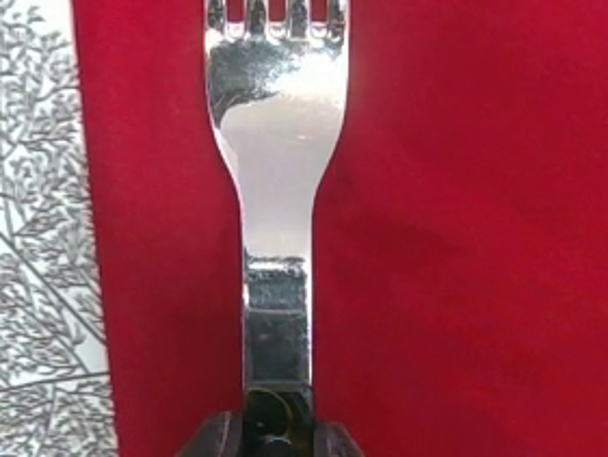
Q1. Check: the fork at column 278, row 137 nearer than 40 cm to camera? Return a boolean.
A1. true

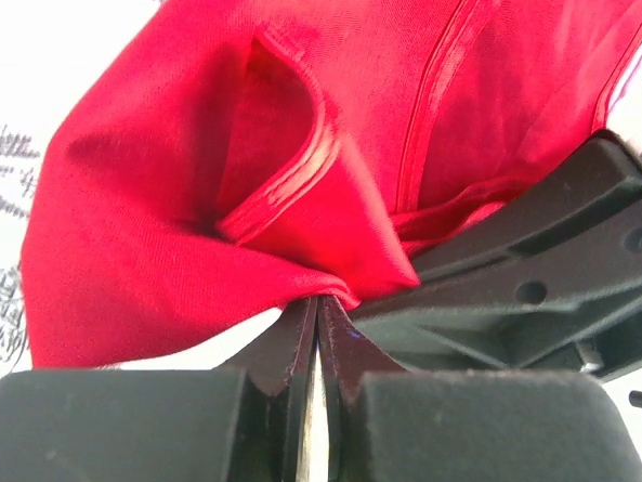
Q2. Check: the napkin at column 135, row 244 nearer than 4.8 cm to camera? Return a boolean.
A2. false

